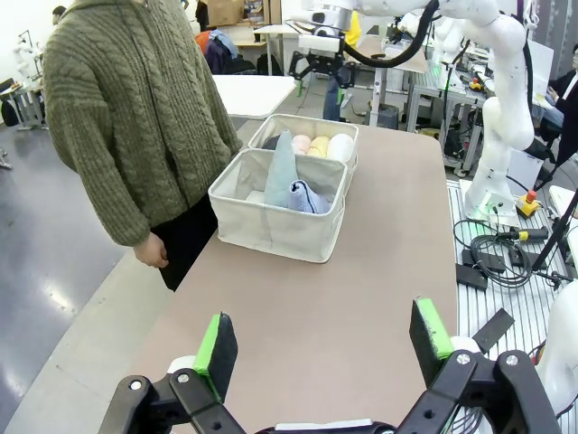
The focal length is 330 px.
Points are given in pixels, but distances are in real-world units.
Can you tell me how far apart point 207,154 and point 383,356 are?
1.973 ft

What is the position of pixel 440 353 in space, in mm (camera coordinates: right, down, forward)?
(52, 45, 96)

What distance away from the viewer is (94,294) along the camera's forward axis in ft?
5.61

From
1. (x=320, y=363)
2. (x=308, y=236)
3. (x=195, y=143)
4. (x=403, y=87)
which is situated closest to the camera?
(x=320, y=363)

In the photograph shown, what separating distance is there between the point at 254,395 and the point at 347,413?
6.35 inches

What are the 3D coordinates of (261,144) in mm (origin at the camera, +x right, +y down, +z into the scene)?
(-76, -228, 953)

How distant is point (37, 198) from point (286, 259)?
3.01m

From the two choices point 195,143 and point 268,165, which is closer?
point 195,143

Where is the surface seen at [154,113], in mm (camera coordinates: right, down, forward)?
(-281, -228, 632)

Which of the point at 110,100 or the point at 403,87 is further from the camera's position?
the point at 403,87

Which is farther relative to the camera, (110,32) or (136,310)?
(136,310)

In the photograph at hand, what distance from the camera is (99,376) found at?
1.31m

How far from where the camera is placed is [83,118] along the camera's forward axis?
1.689ft

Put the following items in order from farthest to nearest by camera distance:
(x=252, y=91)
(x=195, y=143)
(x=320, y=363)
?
(x=252, y=91)
(x=195, y=143)
(x=320, y=363)

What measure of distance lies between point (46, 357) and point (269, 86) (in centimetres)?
196.3

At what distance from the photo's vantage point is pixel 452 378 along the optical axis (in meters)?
0.08

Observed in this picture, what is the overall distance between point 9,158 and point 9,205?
54.26 inches

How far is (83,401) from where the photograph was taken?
119.3 centimetres

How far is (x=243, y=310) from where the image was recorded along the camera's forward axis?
63.9 centimetres

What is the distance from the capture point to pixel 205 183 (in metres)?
0.80

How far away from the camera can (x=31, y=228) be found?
2.19 metres

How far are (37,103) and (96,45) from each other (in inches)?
185.12

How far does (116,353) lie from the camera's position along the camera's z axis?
1.42 meters
